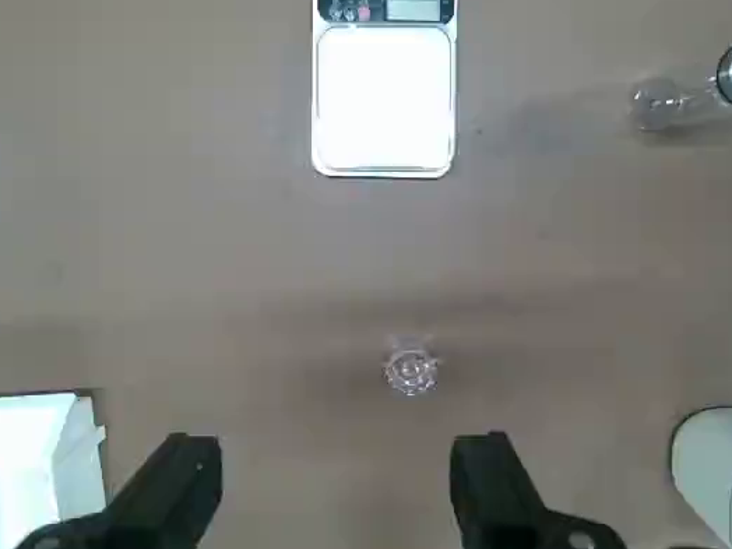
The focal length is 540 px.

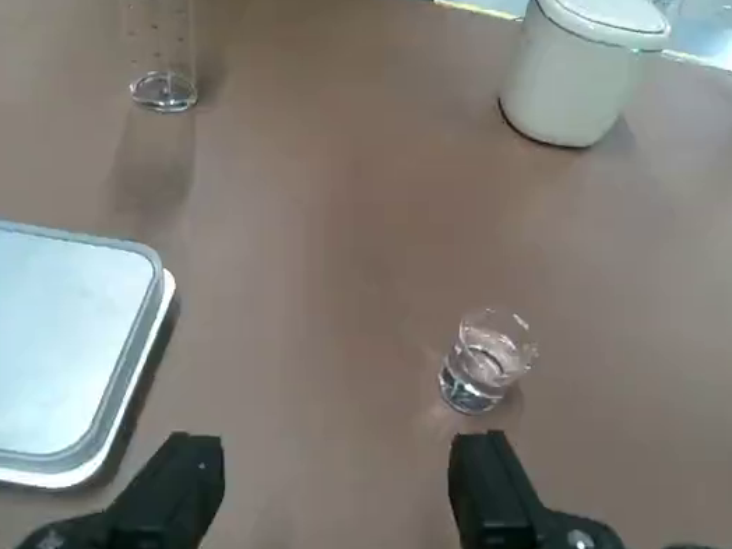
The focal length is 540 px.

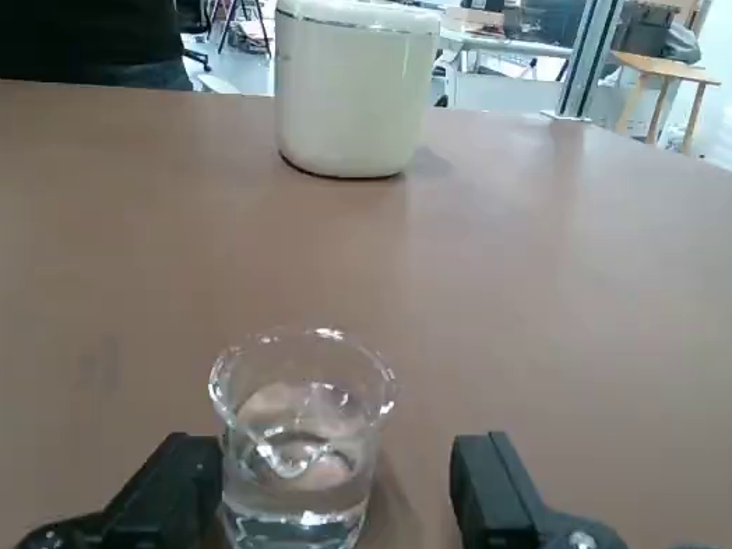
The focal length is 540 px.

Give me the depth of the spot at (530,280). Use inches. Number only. 13.6
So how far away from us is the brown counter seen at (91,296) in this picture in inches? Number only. 10.6
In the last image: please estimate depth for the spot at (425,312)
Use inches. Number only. 11.6
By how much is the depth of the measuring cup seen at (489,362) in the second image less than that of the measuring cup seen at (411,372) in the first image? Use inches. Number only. 11.1
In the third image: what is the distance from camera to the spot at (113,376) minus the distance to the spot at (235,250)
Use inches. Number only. -4.3
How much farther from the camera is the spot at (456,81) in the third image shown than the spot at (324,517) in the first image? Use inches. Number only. 70.4
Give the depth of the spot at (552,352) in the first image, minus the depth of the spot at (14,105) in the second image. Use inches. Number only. 6.0
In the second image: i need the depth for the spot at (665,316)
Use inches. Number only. 17.8
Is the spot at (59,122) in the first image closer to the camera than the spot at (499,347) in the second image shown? No
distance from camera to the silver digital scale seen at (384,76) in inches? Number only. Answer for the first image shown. 21.5
